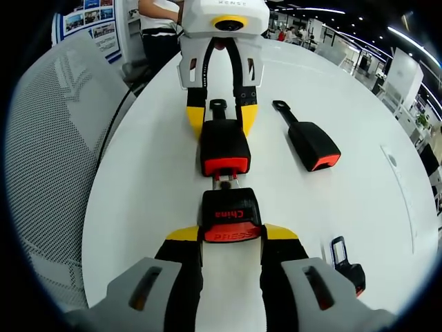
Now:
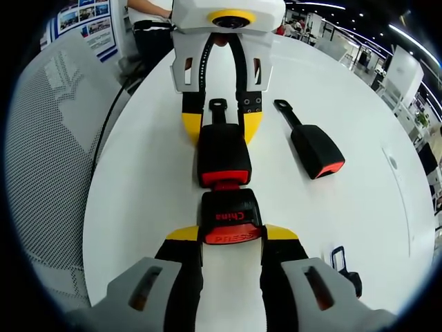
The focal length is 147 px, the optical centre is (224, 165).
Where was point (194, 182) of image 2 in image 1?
[195, 172]
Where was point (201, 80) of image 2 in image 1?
[204, 77]
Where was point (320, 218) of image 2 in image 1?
[318, 209]
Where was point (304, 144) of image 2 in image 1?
[300, 138]
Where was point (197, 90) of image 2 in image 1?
[200, 85]
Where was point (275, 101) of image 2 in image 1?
[274, 101]
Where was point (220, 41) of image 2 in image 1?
[219, 45]
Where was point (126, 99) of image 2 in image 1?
[132, 100]
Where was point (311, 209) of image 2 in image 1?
[309, 200]
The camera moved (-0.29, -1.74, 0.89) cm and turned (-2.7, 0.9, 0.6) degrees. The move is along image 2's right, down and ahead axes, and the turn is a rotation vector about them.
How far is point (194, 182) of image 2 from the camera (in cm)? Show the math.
Match in image 1: (195, 172)
Lens distortion: small
With the camera's turn undone = (195, 172) rotated by (2.7, -0.9, -0.6) degrees = (193, 165)
Shift in y = 165 − 182 = -17 px
Pixels from centre = 165 − 165 = 0 px
Depth = (focal length × move down − pixels from centre × move ahead) ÷ shift = (147 × (-1.74) − 0 × 0.89) ÷ (-17) = (-255.78 − 0) ÷ (-17) = -255.78 ÷ (-17) = 15.0 cm
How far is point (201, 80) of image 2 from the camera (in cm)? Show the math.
Match in image 1: (204, 77)
Lens distortion: too large to triangulate
Estimated depth ≈ 12.4 cm
